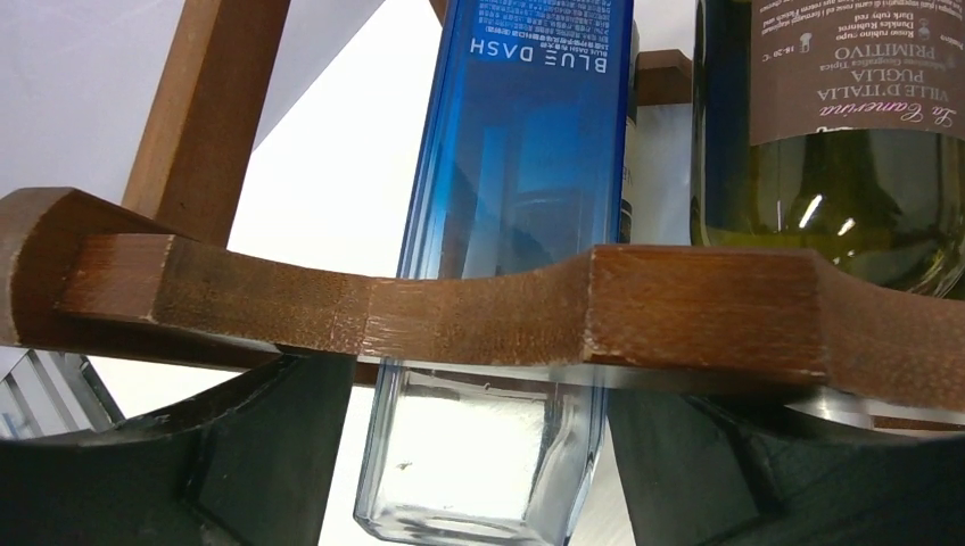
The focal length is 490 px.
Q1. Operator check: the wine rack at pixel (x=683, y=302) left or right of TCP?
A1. right

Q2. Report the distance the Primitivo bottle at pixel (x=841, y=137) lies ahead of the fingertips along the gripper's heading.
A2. 2.7 centimeters

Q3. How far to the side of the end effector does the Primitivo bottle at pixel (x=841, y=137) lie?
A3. 9.6 centimeters right

